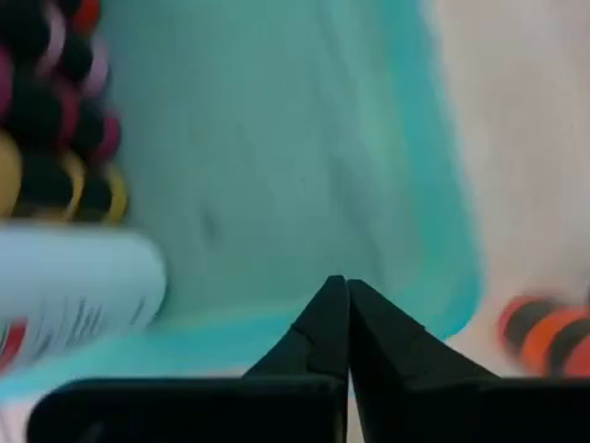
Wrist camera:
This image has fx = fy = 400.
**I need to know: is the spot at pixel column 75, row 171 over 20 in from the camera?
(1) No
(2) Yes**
(1)

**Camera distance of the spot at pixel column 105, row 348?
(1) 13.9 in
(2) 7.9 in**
(2)

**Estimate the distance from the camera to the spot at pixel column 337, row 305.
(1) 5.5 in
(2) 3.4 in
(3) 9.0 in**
(2)

